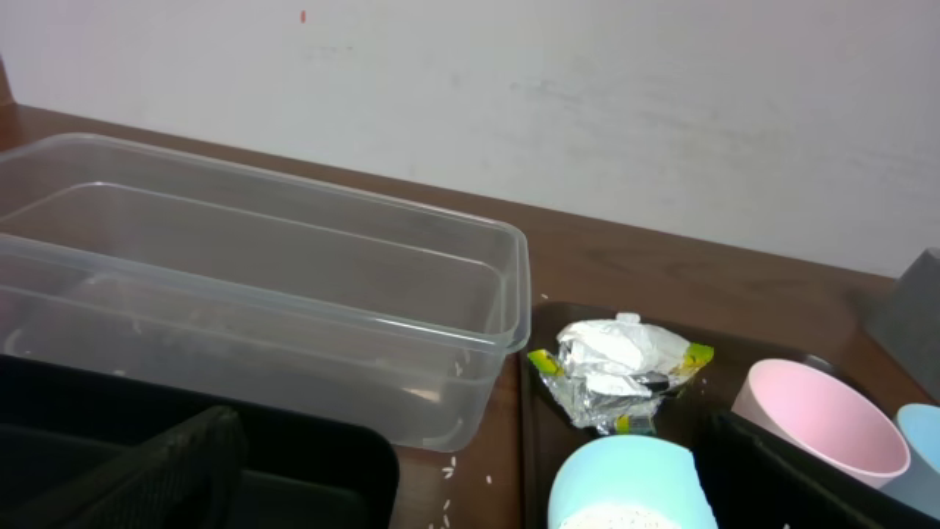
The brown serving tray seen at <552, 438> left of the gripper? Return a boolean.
False
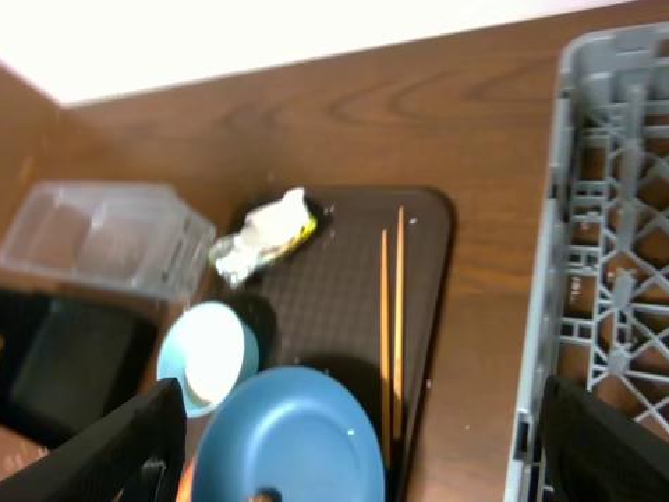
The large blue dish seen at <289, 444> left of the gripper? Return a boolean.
True
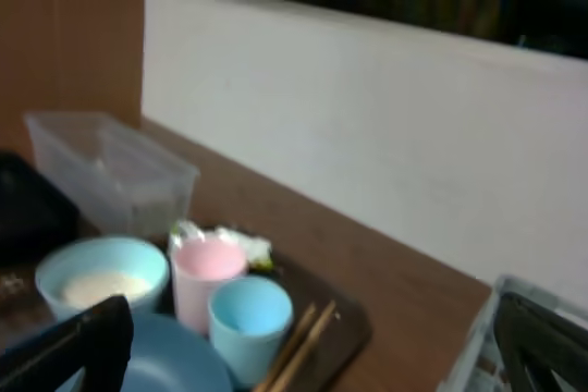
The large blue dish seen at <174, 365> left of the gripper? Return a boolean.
True
